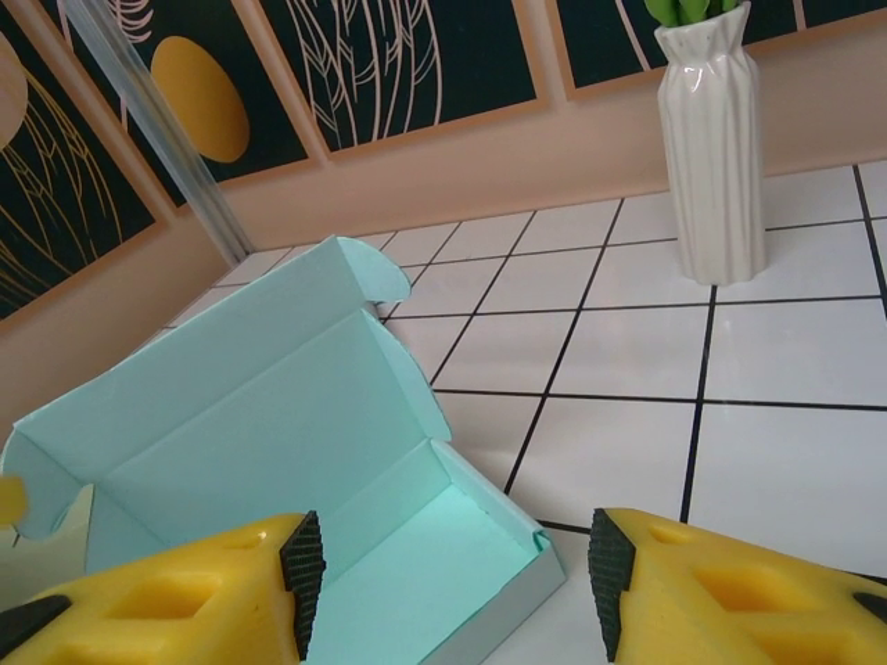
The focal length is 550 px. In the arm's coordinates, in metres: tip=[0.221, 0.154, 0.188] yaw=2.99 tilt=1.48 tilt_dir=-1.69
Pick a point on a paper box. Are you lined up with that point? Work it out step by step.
Paper box: pixel (282, 402)
Spot straight below the gripper: below the image
Gap right in the image: about -0.106 m
Gap up in the image: about 0.147 m
Image right, in the arm's axes = (cos(yaw), sin(yaw)) = (cos(2.99), sin(2.99)) = (-0.989, 0.151)
Image up, in the arm's axes = (-sin(yaw), cos(yaw)) = (-0.151, -0.989)
Move = gap right * image right + gap up * image up = -0.106 * (-0.989, 0.151) + 0.147 * (-0.151, -0.989) = (0.083, -0.161) m
New position = tip + move = (0.221, 0.154) + (0.083, -0.161) = (0.304, -0.007) m
Distance to move = sqrt(0.083^2 + (-0.161)^2) = 0.181 m
Lined up (within 0.02 m)? 0.181 >= 0.02, so no
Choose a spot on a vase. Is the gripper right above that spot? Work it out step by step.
Vase: pixel (710, 110)
Spot straight below the gripper: below the image
Gap right in the image: about 0.160 m
Gap up in the image: about 0.300 m
Image right, in the arm's axes = (cos(yaw), sin(yaw)) = (cos(2.99), sin(2.99)) = (-0.989, 0.151)
Image up, in the arm's axes = (-sin(yaw), cos(yaw)) = (-0.151, -0.989)
Move = gap right * image right + gap up * image up = 0.160 * (-0.989, 0.151) + 0.300 * (-0.151, -0.989) = (-0.204, -0.273) m
New position = tip + move = (0.221, 0.154) + (-0.204, -0.273) = (0.017, -0.119) m
Distance to move = sqrt((-0.204)^2 + (-0.273)^2) = 0.341 m
Lined up (within 0.02 m)? 0.341 >= 0.02, so no
